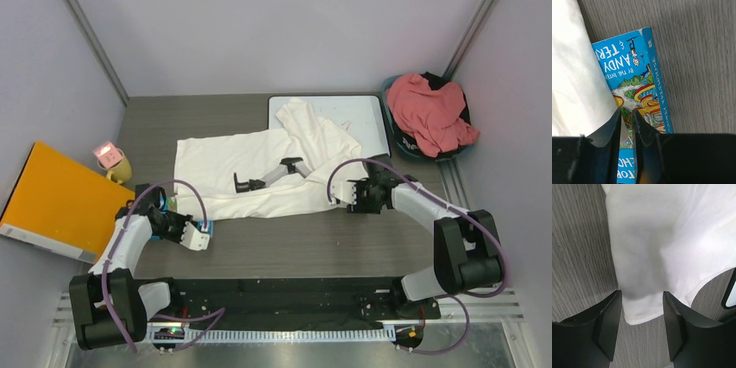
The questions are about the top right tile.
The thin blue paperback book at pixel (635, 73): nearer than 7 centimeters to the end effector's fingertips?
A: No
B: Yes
B
